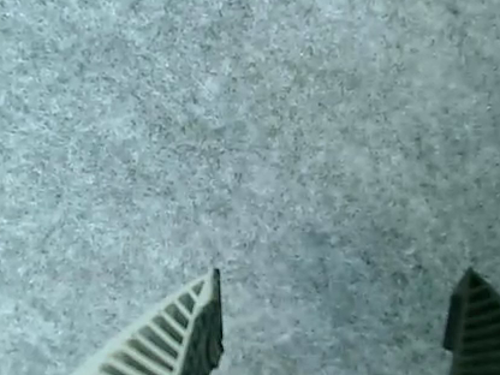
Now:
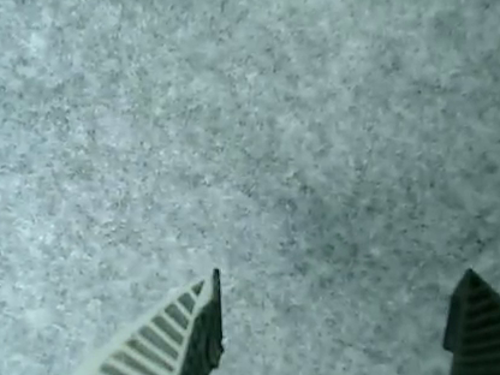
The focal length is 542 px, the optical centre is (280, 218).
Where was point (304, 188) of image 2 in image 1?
[418, 266]
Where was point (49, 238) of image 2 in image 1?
[175, 263]
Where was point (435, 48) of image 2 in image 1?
out of view
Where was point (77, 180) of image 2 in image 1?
[214, 216]
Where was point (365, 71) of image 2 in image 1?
[496, 175]
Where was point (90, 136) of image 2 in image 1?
[237, 179]
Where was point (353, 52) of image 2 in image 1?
[488, 156]
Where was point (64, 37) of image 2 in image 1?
[237, 88]
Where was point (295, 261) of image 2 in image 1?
[394, 332]
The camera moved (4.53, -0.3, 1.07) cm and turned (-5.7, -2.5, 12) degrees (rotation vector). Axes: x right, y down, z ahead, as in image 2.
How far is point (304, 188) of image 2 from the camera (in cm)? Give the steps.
Match in image 1: (418, 266)
Lens distortion: small
With the camera's turn undone = (418, 266) rotated by (5.7, 2.5, -12) degrees = (445, 180)
Shift in x = 445 - 304 = 141 px
Pixels from centre = 445 - 280 = 165 px
Depth = (focal length · move right - pixels from centre · move ahead) / shift = (542 · 4.53 - 165 · 1.07) / 141 = (2455.26 - 176.55) / 141 = 2278.71 / 141 = 16.2 cm
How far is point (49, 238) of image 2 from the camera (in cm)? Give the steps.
Match in image 1: (175, 263)
Lens distortion: small
With the camera's turn undone = (175, 263) rotated by (5.7, 2.5, -12) degrees = (206, 227)
Shift in x = 206 - 49 = 157 px
Pixels from centre = 206 - 280 = -74 px
Depth = (focal length · move right - pixels from centre · move ahead) / shift = (542 · 4.53 - (-74) · 1.07) / 157 = (2455.26 - (-79.18)) / 157 = 2534.44 / 157 = 16.1 cm
